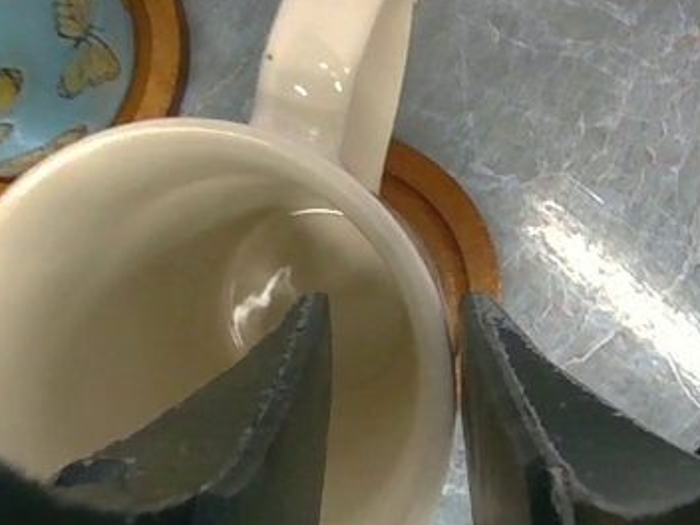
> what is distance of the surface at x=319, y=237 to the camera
19.7 cm.
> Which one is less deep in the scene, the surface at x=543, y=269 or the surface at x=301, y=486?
The surface at x=301, y=486.
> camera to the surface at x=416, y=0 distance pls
28.1 cm.
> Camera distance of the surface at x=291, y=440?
9.7 cm.
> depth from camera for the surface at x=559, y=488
6.8 cm.
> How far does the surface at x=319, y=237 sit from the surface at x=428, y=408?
7.2 cm.
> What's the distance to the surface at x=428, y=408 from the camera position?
13.4 cm.
